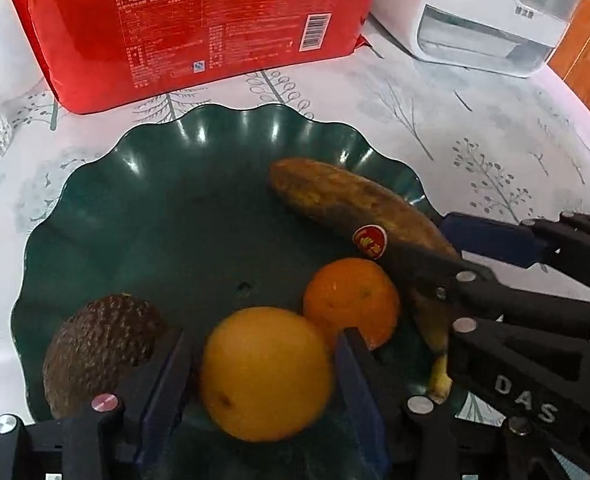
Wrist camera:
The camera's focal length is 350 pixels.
**Compare the large orange located at column 266, row 372 with the small tangerine located at column 352, row 301: which one is closer to the camera?**
the large orange

**From where this photo was taken, how far away is the browned banana located at column 340, row 197? No need to be exact.**
179 mm

**How far from the camera would you say the dark avocado located at column 100, row 347 is? No need to be exact.**
104 mm

**What's farther from the viewpoint: pixel column 351, row 54 or the dark green scalloped plate located at column 157, row 215?**
pixel column 351, row 54

**distance camera pixel column 540, row 107
No need to be exact.**
343 mm

**pixel column 503, row 136 further than 470 mm from cam
True or false?**
false

**Using depth, how far is the dark avocado located at column 100, row 347 from the browned banana located at column 340, row 197? No need to be exact.**
131 mm

